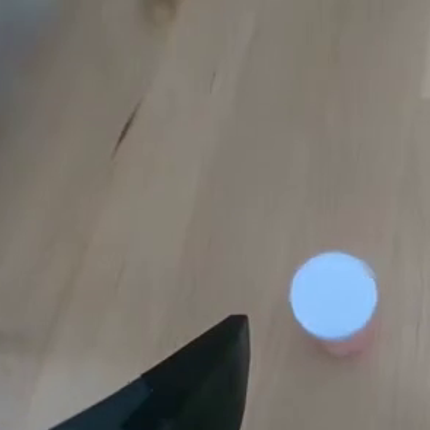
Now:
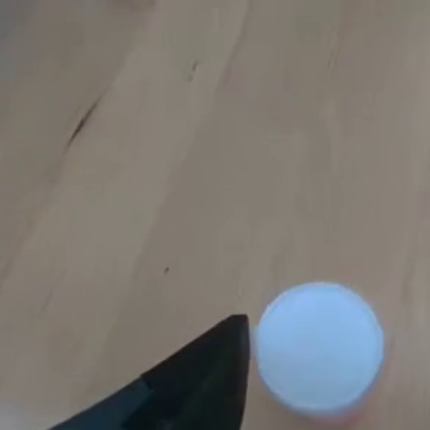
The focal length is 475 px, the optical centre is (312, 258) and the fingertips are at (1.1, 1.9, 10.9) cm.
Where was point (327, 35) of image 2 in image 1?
[324, 41]
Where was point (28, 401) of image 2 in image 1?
[114, 355]
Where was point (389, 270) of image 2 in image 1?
[382, 243]
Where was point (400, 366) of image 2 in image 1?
[390, 318]
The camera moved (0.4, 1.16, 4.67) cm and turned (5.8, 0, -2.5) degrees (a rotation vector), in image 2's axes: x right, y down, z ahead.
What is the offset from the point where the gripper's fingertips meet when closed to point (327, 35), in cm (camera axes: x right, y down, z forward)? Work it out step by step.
Same point in image 1: (324, 41)
Lens distortion: small
Without the rotation = (324, 41) rotated by (-5.8, 0, 2.5) degrees = (332, 97)
Disparity in y = 97 − 35 = 62 px
Pixels from centre = 97 − 258 = -161 px
Depth = (focal length × move down − pixels from centre × move ahead) ÷ disparity = (475 × 1.16 − (-161) × 4.67) ÷ 62 = (551 − (-751.87)) ÷ 62 = 1302.87 ÷ 62 = 21.0 cm
Right of the camera = (x − centre x) × depth ÷ focal length = (327 − 312) × 21.0 ÷ 475 = 0.7 cm
Down from the camera = (y − centre y) × depth ÷ focal length = (35 − 258) × 21.0 ÷ 475 = -9.9 cm
From the fingertips = (right, down, depth) − fingertips = (0.7, -9.9, 21.0) − (1.1, 1.9, 10.9) = (-0.4, -11.8, 10.1) cm
Would closing now pinch that exact spot? no
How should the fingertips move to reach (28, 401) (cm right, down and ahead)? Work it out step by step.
Same point in image 1: (114, 355)
Lens distortion: small
Without the rotation = (114, 355) rotated by (-5.8, 0, 2.5) degrees = (104, 397)
Disparity in x = 104 − 28 = 76 px
Pixels from centre = 104 − 312 = -208 px
Depth = (focal length × move right − pixels from centre × move ahead) ÷ disparity = (475 × 0.4 − (-208) × 4.67) ÷ 76 = (190 − (-971.36)) ÷ 76 = 1161.36 ÷ 76 = 15.3 cm
Right of the camera ≈ -9.3 cm
Down from the camera ≈ 4.7 cm
From the fingertips = (right, down, depth) − fingertips = (-9.3, 4.7, 15.3) − (1.1, 1.9, 10.9) = (-10.4, 2.8, 4.4) cm
Would closing now pinch that exact spot? no
